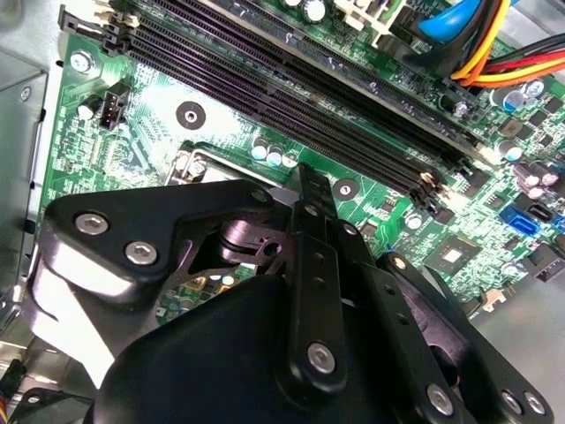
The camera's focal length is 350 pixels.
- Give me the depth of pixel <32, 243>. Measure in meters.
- 0.19 m
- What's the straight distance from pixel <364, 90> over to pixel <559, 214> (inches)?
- 5 in
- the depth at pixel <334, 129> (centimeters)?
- 14 cm
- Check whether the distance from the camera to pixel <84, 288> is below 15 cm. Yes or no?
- Yes
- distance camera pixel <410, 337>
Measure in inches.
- 3 in
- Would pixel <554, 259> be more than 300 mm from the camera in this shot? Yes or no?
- No
